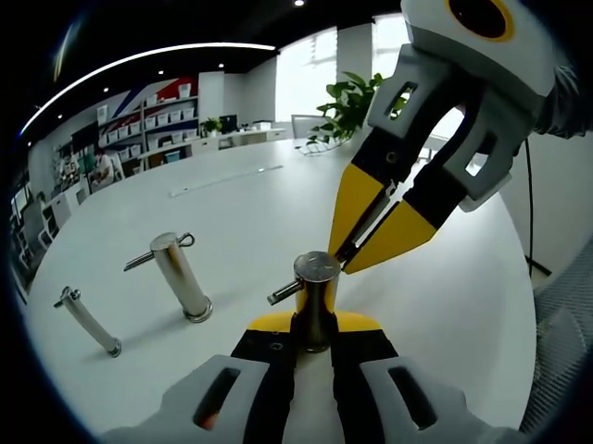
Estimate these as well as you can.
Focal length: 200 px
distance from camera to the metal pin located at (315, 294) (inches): 3
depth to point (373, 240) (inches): 3
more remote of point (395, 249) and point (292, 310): point (292, 310)
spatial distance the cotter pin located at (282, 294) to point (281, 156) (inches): 25
